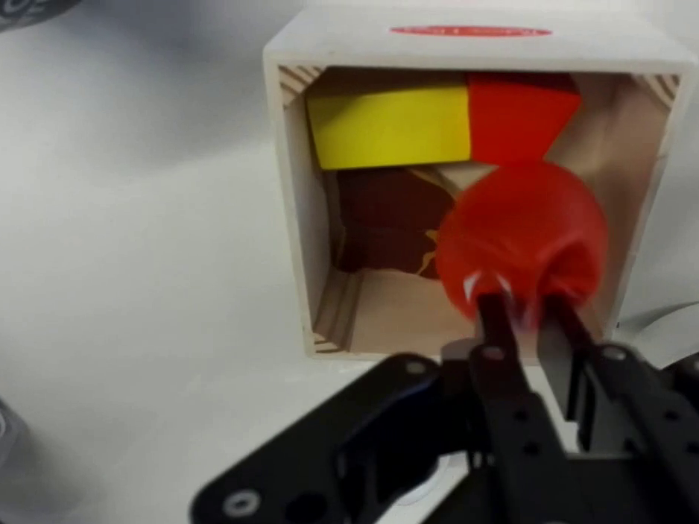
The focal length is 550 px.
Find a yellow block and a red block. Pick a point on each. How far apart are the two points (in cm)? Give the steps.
Yellow block: at (393, 127), depth ≈ 20.0 cm
Red block: at (520, 115), depth ≈ 20.0 cm
Gap in the image plane ≈ 4.7 cm
Depth gap = 20.0 − 20.0 = 0.0 cm
Straight-line distance = √(gap in the image plane² + depth gap²) = √(4.7² + 0.0²) = 4.7 cm
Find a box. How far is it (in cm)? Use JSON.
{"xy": [356, 40], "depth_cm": 16.5}
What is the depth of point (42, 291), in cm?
29.8
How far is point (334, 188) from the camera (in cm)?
23.6
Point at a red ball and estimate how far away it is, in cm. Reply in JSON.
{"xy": [524, 216], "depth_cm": 16.9}
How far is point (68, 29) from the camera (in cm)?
21.5
